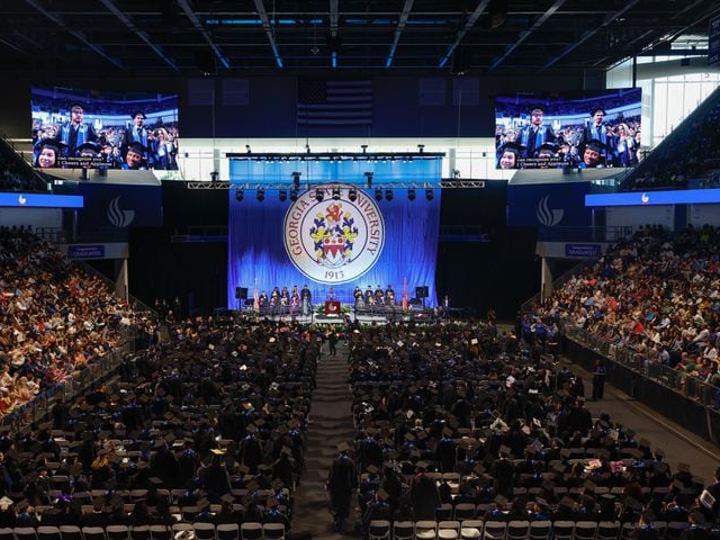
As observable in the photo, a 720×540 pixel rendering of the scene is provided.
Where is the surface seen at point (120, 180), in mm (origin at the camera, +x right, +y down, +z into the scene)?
(-12162, -4550, 41084)

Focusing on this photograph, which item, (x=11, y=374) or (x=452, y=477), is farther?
(x=11, y=374)

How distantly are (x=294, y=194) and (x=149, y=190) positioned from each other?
710 centimetres

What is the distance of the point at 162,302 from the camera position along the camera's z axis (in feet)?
131

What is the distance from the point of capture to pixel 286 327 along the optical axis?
31.9 meters

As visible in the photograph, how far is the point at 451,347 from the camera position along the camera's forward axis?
27.0 metres

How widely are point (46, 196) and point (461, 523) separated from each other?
27.7m

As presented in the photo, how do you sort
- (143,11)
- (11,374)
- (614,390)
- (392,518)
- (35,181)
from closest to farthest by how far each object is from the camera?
(392,518)
(11,374)
(614,390)
(143,11)
(35,181)

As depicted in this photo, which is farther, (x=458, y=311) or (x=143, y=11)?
(x=458, y=311)

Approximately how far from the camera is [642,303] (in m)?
28.3

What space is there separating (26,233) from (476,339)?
19.7m

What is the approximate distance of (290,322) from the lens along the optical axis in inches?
1375

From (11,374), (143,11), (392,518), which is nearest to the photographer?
(392,518)

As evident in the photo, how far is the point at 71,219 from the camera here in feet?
128

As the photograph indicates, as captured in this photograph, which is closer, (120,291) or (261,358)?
(261,358)

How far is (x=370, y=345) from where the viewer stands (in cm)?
2643

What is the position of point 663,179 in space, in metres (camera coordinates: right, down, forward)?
(13.02, -3.89, 35.13)

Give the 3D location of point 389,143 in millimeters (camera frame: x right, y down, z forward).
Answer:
(1556, -6615, 42476)

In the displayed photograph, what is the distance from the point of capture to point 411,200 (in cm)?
3956

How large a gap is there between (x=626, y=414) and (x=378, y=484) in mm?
11130

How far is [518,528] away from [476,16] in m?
23.0

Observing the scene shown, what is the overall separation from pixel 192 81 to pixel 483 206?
16.1 meters

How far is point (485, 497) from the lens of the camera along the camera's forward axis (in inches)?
503
